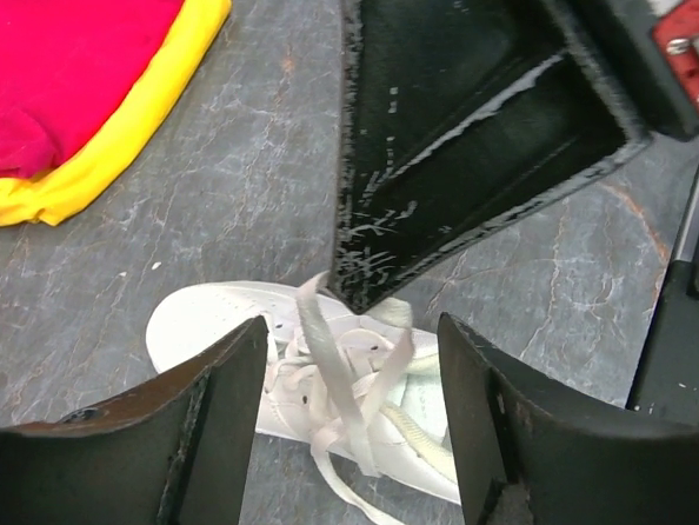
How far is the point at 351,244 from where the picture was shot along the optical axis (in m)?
0.119

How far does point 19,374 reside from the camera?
34.3 centimetres

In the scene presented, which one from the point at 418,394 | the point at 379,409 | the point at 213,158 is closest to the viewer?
the point at 379,409

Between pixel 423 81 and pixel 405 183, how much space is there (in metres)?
0.023

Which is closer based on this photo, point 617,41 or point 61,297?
point 617,41

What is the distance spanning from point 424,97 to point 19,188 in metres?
0.400

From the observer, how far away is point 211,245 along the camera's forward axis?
37.4 cm

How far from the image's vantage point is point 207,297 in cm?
29.7

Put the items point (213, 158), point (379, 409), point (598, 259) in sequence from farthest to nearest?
point (213, 158) > point (598, 259) > point (379, 409)

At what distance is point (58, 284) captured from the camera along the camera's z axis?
14.64 inches

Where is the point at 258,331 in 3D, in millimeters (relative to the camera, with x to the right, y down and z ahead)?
(-27, 20, 137)

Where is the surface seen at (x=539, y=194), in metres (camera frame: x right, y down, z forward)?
(0.040, -0.014, 0.097)

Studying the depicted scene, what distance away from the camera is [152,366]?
1.103ft

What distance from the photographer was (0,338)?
35.7 cm

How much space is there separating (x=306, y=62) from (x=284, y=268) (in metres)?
0.218

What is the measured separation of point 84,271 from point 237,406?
1.060 ft

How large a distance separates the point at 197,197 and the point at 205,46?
0.549 ft

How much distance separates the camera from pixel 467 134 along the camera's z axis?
0.329 feet

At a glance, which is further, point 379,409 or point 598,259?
point 598,259

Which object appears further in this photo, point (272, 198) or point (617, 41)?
point (272, 198)

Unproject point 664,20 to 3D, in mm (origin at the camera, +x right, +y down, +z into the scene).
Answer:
(48, -37, 69)

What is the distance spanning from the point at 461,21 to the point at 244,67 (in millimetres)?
410

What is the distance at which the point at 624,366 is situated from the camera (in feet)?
1.001
